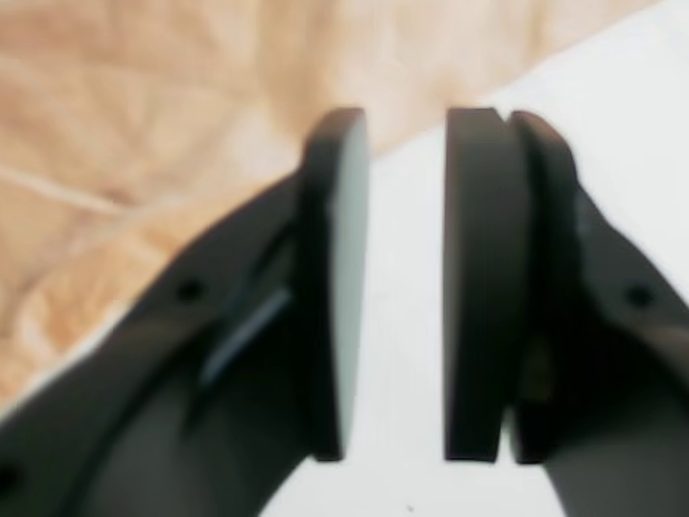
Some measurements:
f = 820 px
Need depth of the surface at (145, 231) from the camera. Measure in inches. Tell me briefly.
Answer:
The camera is 10.2 in from the surface at (145, 231).
Report the point-to-point distance between the surface at (504, 499) and the surface at (145, 231). Measure in inches. Tell me briefly.
Answer:
Close to 5.2 in.
Give me the range from the camera to the surface at (433, 80). Measure in inches. Tell me briefly.
Answer:
Around 10.0 in.
Which is more close to camera, the surface at (679, 468) or the surface at (679, 244)? Tell me briefly.
Answer:
Going with the surface at (679, 468).
Please tell me whether the surface at (646, 362) or the surface at (504, 499) is farther from the camera. Tell me briefly.
Answer:
The surface at (504, 499) lies farther out.
